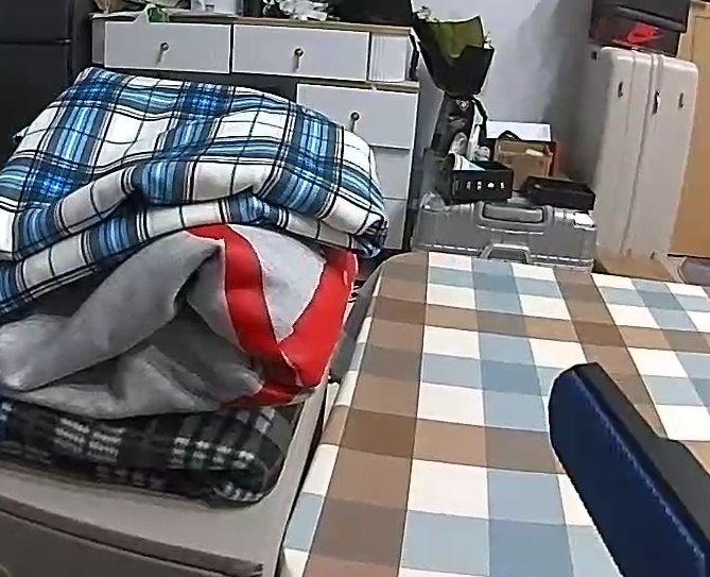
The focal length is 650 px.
At what distance from the camera does point <591, 5> appear?
=> 1.88 m.
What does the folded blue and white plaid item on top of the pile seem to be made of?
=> It seems to be made of soft fabric.
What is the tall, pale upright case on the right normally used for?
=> Carrying belongings when travelling
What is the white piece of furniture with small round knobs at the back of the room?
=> It is a chest of drawers.
Can you tell me which is farther away, point <427, 172> or point <635, 486>?
=> Point <427, 172>.
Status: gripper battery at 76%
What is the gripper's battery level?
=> 76%
Estimate the camera's range to point <11, 107>.
=> 1.58 m.
I want to know how far the silver suitcase at <504, 228> is from the camera.
=> 1.43 m.
